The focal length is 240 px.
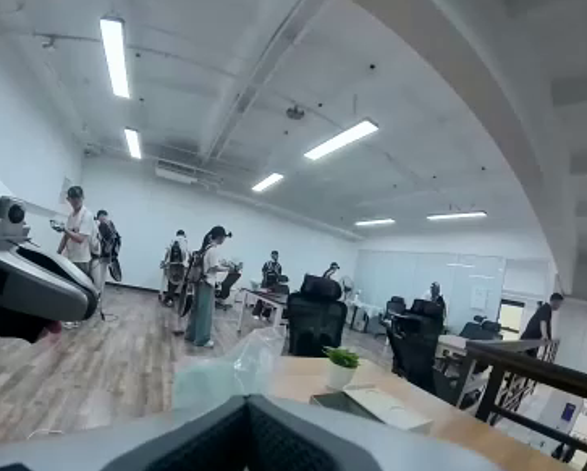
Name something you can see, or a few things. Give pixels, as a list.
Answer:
- pack (217, 379)

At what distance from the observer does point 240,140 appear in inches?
186.72

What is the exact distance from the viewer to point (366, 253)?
279.92 inches

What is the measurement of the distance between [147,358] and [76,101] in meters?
4.257

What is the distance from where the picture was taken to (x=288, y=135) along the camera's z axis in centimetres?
447.9

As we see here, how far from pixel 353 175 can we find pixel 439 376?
4.607 meters

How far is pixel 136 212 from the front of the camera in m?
4.809

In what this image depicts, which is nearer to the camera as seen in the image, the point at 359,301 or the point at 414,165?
the point at 414,165

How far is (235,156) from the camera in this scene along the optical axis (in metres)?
5.354

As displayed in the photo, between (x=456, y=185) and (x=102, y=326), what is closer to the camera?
(x=102, y=326)

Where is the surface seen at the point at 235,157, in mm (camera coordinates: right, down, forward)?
(-1277, -1798, 5431)

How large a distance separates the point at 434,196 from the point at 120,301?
7.206 m

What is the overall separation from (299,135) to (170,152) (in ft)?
9.273

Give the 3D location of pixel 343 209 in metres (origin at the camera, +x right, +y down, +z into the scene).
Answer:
(1.420, -0.738, 7.052)

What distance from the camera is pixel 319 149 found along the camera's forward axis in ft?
10.774

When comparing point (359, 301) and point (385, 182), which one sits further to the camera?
point (359, 301)

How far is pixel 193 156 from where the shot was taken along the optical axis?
5181 mm

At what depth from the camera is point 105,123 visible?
12.090ft
